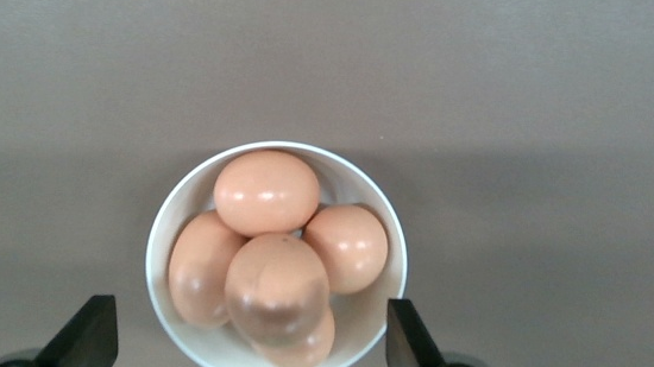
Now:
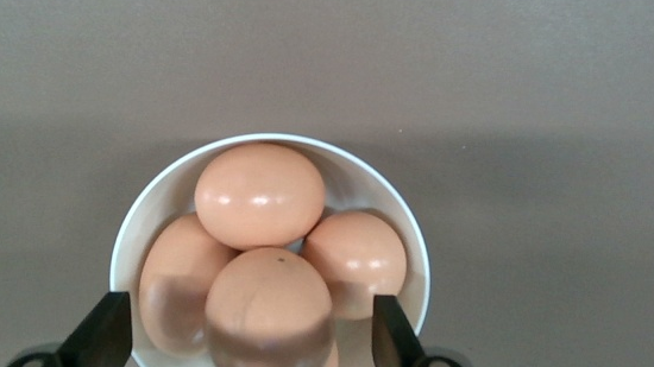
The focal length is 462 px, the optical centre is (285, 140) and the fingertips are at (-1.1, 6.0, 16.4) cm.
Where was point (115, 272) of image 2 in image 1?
[151, 259]
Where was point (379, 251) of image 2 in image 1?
[365, 235]
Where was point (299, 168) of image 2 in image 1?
[298, 169]
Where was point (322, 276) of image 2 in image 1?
[319, 255]
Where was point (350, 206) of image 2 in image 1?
[342, 201]
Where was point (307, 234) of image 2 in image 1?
[306, 223]
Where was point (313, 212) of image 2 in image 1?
[310, 204]
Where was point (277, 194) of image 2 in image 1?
[280, 190]
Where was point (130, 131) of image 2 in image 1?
[156, 144]
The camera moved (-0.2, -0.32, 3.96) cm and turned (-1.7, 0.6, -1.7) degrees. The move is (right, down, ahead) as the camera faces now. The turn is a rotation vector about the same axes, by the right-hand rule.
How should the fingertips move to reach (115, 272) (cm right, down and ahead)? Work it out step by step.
In image 1: (151, 259)
Lens distortion: small
With the camera's turn undone = (151, 259) rotated by (1.7, -0.6, 1.7) degrees = (143, 241)
Shift in y = 241 - 272 = -31 px
Pixels from centre = 241 - 140 = 101 px
Depth = (focal length * move down - pixels from centre * move ahead) / shift = (462 * (-0.32) - 101 * 3.96) / (-31) = (-147.84 - 399.96) / (-31) = -547.8 / (-31) = 17.7 cm
Right of the camera = (x - centre x) * depth / focal length = (115 - 285) * 17.7 / 462 = -6.5 cm
Down from the camera = (y - centre y) * depth / focal length = (272 - 140) * 17.7 / 462 = 5.1 cm
From the fingertips = (right, down, depth) - fingertips = (-6.5, 5.1, 17.7) - (-1.1, 6.0, 16.4) = (-5.4, -0.9, 1.3) cm
Is that point where the fingertips would close? no
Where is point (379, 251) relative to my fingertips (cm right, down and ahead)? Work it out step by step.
In image 1: (365, 235)
Lens distortion: small
With the camera's turn undone = (365, 235) rotated by (1.7, -0.6, 1.7) degrees = (357, 223)
Shift in y = 223 - 251 = -28 px
Pixels from centre = 223 - 140 = 83 px
Depth = (focal length * move down - pixels from centre * move ahead) / shift = (462 * (-0.32) - 83 * 3.96) / (-28) = (-147.84 - 328.68) / (-28) = -476.52 / (-28) = 17.0 cm
Right of the camera = (x - centre x) * depth / focal length = (379 - 285) * 17.0 / 462 = 3.5 cm
Down from the camera = (y - centre y) * depth / focal length = (251 - 140) * 17.0 / 462 = 4.1 cm
From the fingertips = (right, down, depth) - fingertips = (3.5, 4.1, 17.0) - (-1.1, 6.0, 16.4) = (4.6, -1.9, 0.6) cm
Is that point where the fingertips would close? maybe
